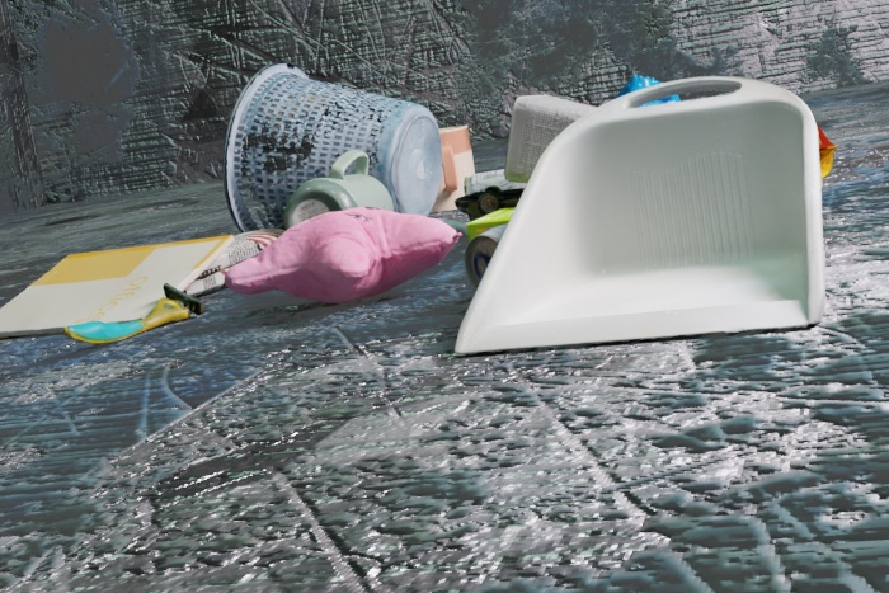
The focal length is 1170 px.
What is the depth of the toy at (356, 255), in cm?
96.2
